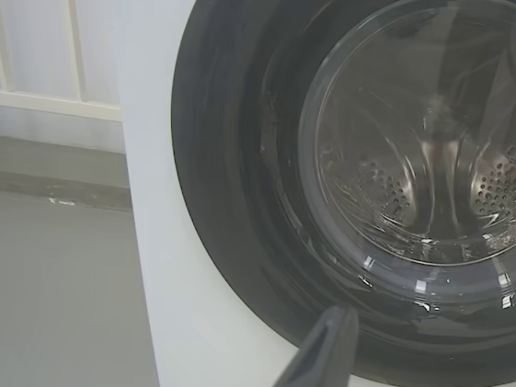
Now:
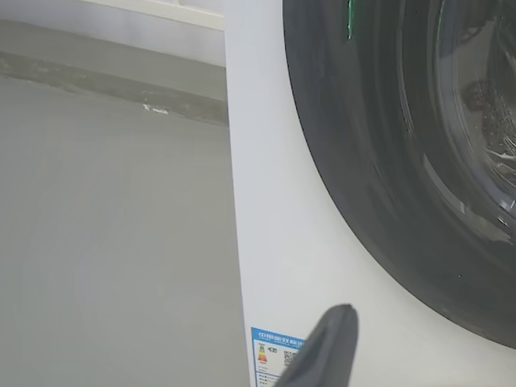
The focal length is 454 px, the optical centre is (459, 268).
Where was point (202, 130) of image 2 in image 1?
[111, 217]
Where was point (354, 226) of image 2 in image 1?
[249, 301]
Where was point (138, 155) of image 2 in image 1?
[45, 250]
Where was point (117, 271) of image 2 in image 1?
[31, 367]
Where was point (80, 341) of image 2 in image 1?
out of view
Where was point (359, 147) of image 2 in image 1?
[245, 239]
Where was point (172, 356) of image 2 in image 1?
out of view
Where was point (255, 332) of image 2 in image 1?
out of view
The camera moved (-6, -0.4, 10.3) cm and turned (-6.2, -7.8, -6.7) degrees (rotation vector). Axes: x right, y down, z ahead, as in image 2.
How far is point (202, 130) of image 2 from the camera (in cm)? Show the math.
In image 1: (111, 217)
Lens distortion: too large to triangulate
Depth ≈ 119.0 cm
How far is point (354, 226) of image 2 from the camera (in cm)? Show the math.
In image 1: (249, 301)
Lens distortion: small
With the camera's turn undone = (249, 301) rotated by (6.2, 7.8, 6.7) degrees = (320, 231)
Disparity in x = 320 - 354 = -34 px
Pixels from centre = 320 - 459 = -139 px
Depth = (focal length * move right - pixels from centre * move ahead) / disparity = (454 * (-6) - (-139) * 10.3) / (-34) = (-2724 - (-1431.7)) / (-34) = -1292.3 / (-34) = 38.0 cm
